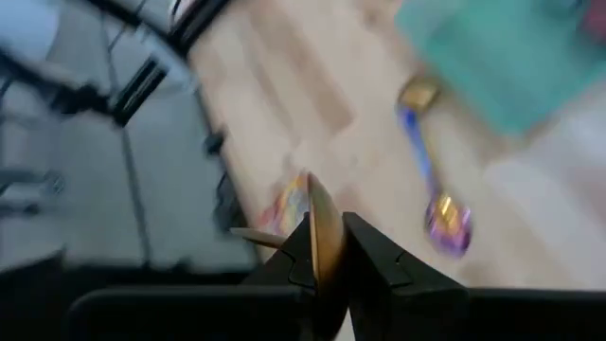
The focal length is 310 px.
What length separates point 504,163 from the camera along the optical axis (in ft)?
1.082

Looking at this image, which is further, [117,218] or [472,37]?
[117,218]

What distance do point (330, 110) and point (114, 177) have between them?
8.188ft

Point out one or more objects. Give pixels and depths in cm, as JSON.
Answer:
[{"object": "spoon", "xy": [431, 180], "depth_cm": 36.7}]

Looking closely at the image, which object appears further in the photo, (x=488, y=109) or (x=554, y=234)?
(x=488, y=109)

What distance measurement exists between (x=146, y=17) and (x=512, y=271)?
0.731m

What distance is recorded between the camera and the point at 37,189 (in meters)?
3.003

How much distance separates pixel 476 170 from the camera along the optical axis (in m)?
0.343

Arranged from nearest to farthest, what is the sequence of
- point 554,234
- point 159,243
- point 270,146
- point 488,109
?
point 554,234, point 488,109, point 270,146, point 159,243

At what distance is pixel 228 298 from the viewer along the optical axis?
36 mm

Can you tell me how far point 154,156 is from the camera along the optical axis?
2140 mm

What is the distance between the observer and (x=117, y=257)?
86.49 inches

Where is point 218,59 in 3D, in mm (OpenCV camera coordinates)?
(-175, -230, 625)

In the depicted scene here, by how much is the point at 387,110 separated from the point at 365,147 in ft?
0.187

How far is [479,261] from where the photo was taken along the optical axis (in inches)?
12.88

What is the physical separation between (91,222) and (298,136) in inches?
105.89

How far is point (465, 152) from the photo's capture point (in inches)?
13.86

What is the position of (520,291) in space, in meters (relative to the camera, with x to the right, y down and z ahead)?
(0.026, 0.014, 0.036)
